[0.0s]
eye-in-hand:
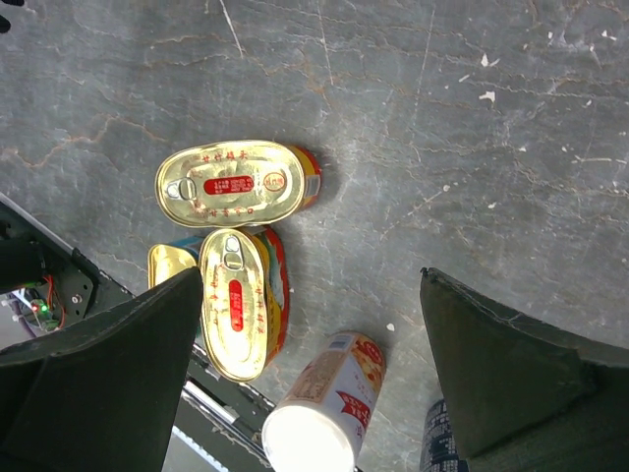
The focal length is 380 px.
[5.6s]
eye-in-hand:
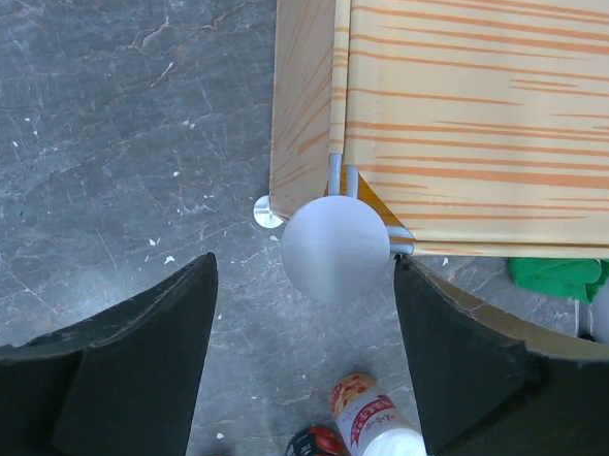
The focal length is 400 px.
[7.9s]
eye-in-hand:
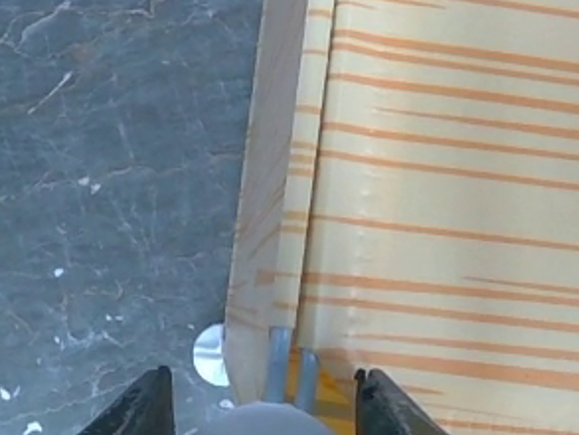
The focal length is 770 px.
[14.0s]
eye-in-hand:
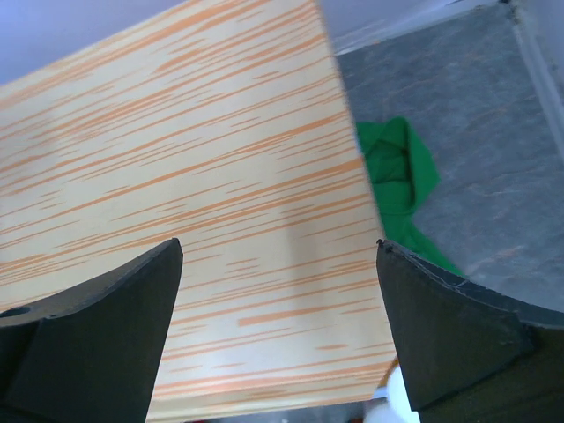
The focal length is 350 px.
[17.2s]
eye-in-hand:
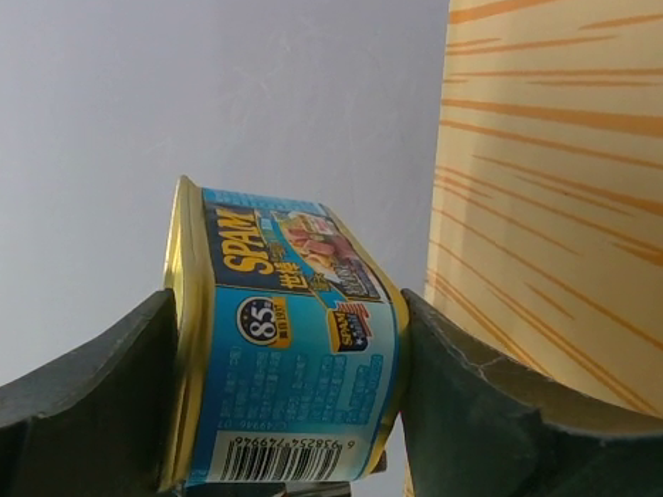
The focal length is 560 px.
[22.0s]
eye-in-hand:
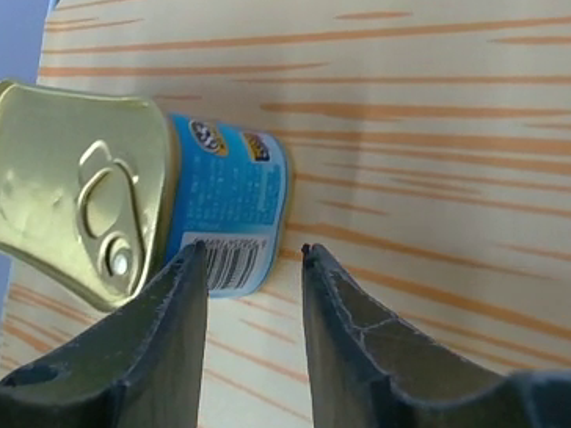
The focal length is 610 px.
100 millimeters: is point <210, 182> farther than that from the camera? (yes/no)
yes

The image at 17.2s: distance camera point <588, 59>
134 millimeters

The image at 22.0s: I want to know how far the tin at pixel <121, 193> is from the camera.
145 millimeters

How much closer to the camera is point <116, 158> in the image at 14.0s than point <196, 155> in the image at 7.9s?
183 millimeters

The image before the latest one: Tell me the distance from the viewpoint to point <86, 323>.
716 millimeters

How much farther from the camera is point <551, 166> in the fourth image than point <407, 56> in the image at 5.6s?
341 millimeters

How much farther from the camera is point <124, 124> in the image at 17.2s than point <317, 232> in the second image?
517 millimeters

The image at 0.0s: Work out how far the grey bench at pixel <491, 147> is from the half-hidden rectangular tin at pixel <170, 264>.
289 millimeters

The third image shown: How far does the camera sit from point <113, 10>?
456 millimeters

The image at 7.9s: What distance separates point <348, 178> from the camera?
137 millimeters

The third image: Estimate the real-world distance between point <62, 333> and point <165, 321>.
59 millimeters

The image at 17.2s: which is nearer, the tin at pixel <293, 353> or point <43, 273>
the tin at pixel <293, 353>

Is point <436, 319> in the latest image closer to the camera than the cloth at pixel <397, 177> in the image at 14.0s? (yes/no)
yes

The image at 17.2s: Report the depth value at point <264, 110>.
682 millimeters

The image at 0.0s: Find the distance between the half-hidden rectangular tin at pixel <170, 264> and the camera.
353 millimeters

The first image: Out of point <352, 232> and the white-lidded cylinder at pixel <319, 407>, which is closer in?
the white-lidded cylinder at pixel <319, 407>

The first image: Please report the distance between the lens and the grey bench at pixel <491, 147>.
287 millimeters

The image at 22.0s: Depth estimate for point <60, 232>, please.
161 millimeters

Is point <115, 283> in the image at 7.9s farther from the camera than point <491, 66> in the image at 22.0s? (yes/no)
yes

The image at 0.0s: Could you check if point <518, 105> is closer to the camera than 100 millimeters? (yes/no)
no

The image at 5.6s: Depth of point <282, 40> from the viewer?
365 millimeters

